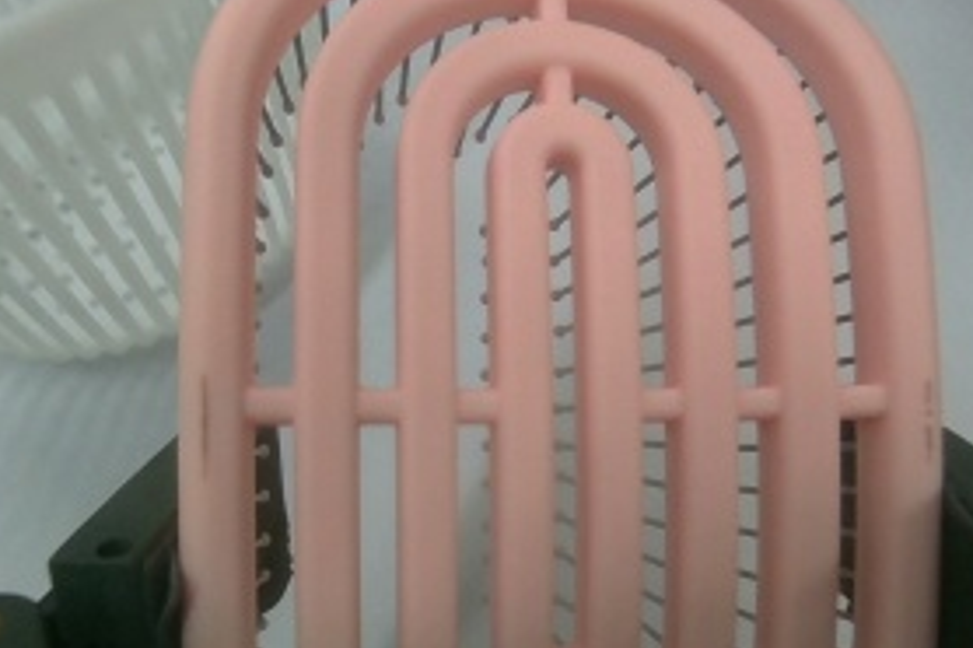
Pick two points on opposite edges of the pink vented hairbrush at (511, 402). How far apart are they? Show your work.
True size ≈ 6.4 cm
Opposite edges: (183, 402), (936, 402)
Size in the image = 936 - 183 = 753 px
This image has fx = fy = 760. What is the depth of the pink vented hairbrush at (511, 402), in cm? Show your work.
Depth = focal length · true size / size in the image = 760 · 6.4 / 753 = 6.5 cm
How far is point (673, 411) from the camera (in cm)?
6.7
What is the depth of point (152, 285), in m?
0.16
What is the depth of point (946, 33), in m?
0.25
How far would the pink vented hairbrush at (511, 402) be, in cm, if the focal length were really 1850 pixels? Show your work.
Depth = focal length · true size / size in the image = 1850 · 6.4 / 753 = 15.7 cm
